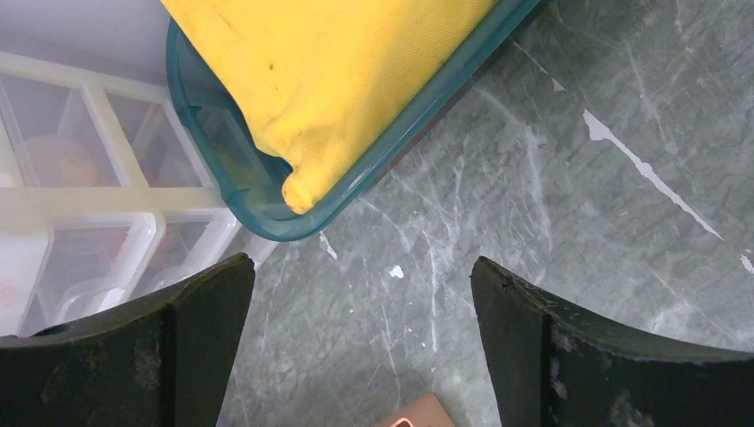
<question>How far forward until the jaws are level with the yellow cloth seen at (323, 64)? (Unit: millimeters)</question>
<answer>Estimated 165 millimeters.</answer>
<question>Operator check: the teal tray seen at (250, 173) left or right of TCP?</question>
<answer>Left, that's it.</answer>
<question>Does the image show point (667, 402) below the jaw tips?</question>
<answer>Yes.</answer>
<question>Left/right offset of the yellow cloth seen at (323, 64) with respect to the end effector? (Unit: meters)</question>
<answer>Just about 0.032 meters to the left.</answer>
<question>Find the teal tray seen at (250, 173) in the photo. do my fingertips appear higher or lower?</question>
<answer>The fingertips are lower in the photo.</answer>
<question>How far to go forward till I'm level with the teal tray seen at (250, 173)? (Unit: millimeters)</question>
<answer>Roughly 153 millimeters.</answer>
